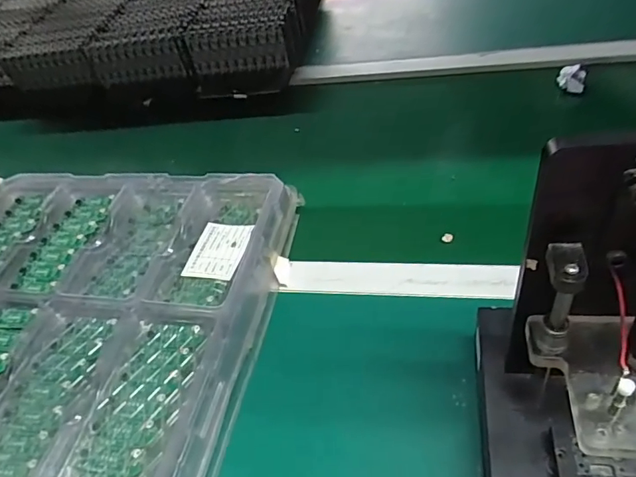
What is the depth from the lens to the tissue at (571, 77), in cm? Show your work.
Edge pixels: (556, 79), (585, 79)
Physical size across the view ≈ 4.0 cm
Size in pixels = 585 − 556 = 29 px
Focal length ≈ 490 px
Depth = focal length × physical size / size in pixels = 490 × 4.0 / 29 = 67.6 cm
